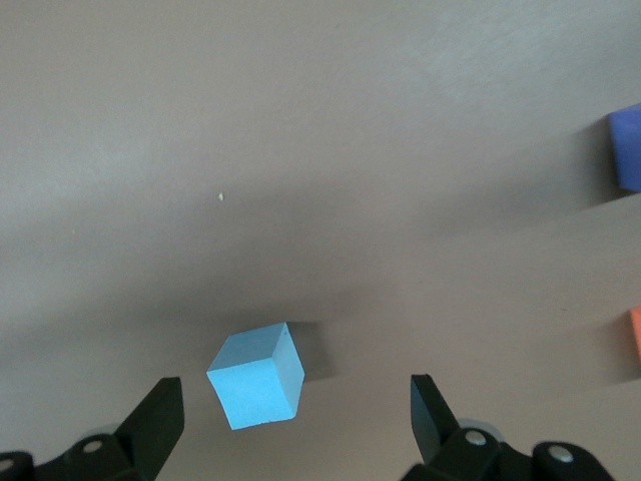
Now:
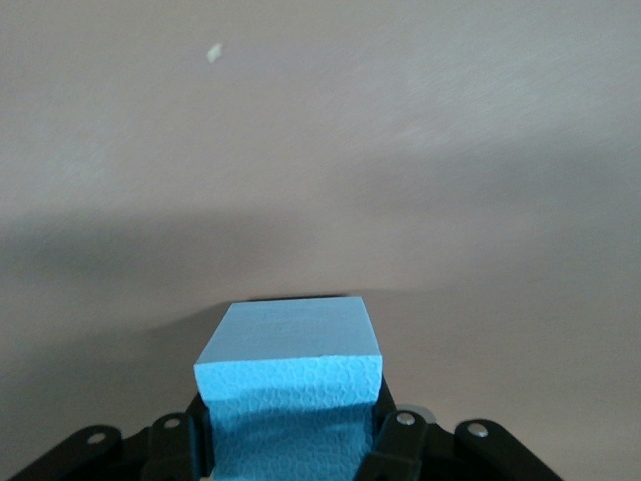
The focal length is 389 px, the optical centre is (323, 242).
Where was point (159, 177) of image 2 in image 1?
[209, 257]
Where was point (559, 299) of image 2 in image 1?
[442, 288]
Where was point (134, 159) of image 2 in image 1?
[196, 250]
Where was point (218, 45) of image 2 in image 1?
[221, 193]
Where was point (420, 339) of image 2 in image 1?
[361, 320]
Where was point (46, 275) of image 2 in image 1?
[169, 309]
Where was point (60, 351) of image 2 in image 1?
[182, 344]
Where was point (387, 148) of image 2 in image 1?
[319, 223]
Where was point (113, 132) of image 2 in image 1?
[184, 240]
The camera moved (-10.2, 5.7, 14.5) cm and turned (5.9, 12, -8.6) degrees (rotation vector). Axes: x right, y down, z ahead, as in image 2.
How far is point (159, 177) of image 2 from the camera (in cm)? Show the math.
Match in image 1: (209, 257)
Lens distortion: small
Corrected for the turn = (209, 257) rotated by (-5.9, -12, 8.6) degrees = (108, 275)
Shift in y = 275 - 177 = 98 px
Pixels from centre = 275 - 242 = 33 px
Depth = (focal length * move down - pixels from centre * move ahead) / shift = (389 * 5.7 - 33 * 14.5) / 98 = (2217.3 - 478.5) / 98 = 1738.8 / 98 = 17.7 cm
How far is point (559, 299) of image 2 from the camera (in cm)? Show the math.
Match in image 1: (442, 288)
Lens distortion: small
Corrected for the turn = (442, 288) rotated by (-5.9, -12, 8.6) degrees = (348, 338)
Shift in x = 348 - 559 = -211 px
Pixels from centre = 348 - 323 = 25 px
Depth = (focal length * move right - pixels from centre * move ahead) / shift = (389 * (-10.2) - 25 * 14.5) / (-211) = (-3967.8 - 362.5) / (-211) = -4330.3 / (-211) = 20.5 cm
